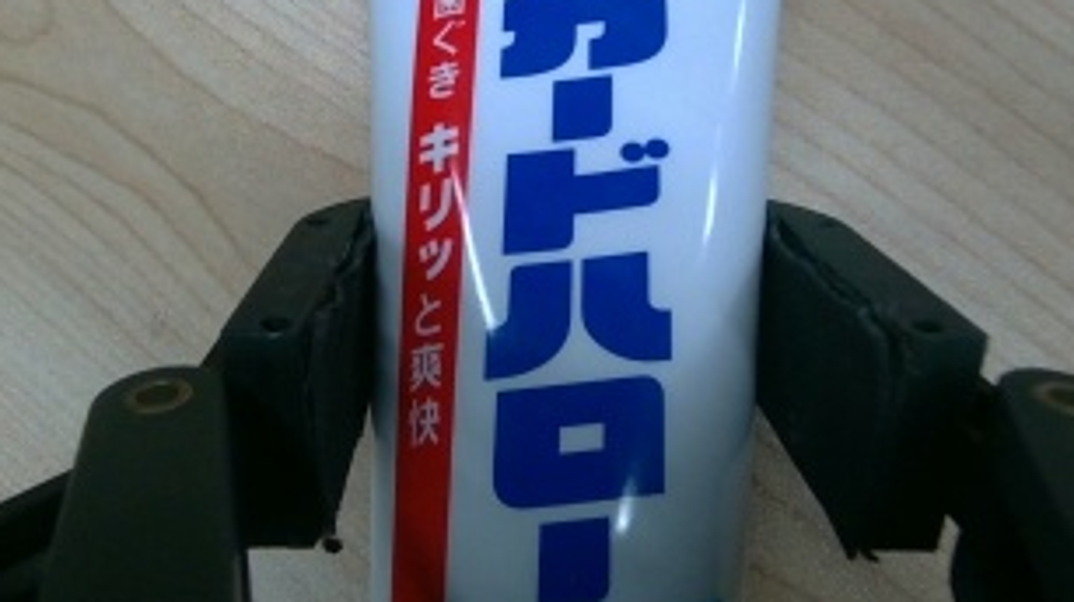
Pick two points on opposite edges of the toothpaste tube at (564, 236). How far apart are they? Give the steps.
Real size ~ 4.0 cm
Opposite edges: (379, 236), (760, 236)
Size in pixels = 760 - 379 = 381 px
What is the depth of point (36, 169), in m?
0.114
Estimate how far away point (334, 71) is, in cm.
11.3
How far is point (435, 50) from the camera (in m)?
0.092
